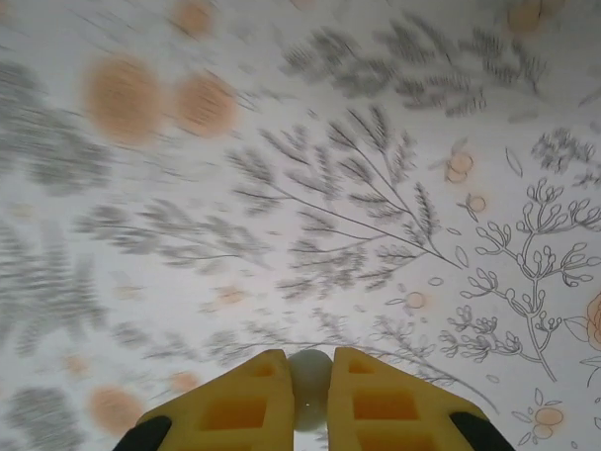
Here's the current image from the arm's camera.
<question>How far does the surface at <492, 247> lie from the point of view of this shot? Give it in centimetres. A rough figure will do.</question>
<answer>around 18 centimetres</answer>
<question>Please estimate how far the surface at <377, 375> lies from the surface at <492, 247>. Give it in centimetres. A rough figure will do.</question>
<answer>around 13 centimetres</answer>
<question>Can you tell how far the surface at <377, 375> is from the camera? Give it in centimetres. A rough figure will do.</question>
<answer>around 8 centimetres</answer>
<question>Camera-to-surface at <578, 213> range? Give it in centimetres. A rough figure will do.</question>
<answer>around 17 centimetres</answer>
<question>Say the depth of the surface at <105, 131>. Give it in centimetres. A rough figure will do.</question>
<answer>around 19 centimetres</answer>
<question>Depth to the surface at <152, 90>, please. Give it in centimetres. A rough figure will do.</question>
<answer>around 18 centimetres</answer>
